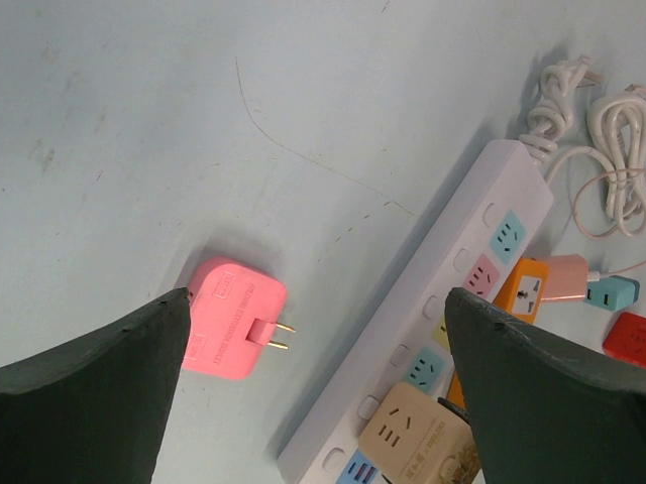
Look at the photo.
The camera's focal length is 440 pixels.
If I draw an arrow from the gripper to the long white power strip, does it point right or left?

Right

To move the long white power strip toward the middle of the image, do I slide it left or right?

Left

